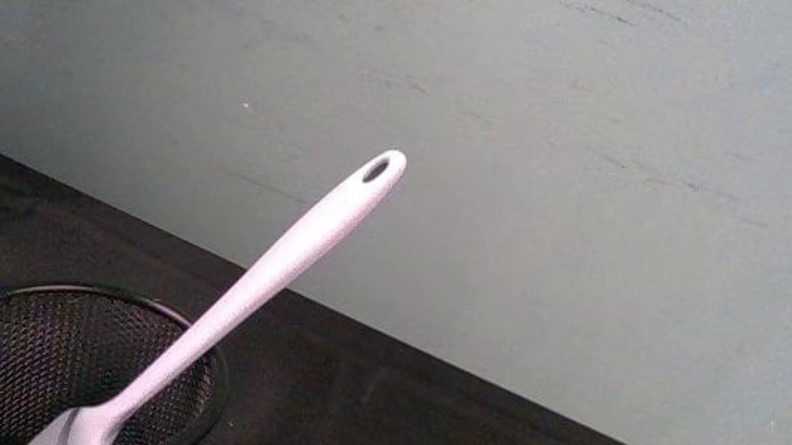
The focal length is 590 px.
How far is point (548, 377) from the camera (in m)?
0.75
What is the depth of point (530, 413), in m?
0.41
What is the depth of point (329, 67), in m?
0.69
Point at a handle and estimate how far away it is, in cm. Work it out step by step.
Pixel: (355, 197)
Opposite edges: (106, 425), (402, 154)
Size in pixels = sqrt((402 - 106)**2 + (425 - 154)**2) = 401 px
Actual size ~ 13.6 cm
Depth = focal length * actual size / size in pixels = 590 * 13.6 / 401 = 20.0 cm
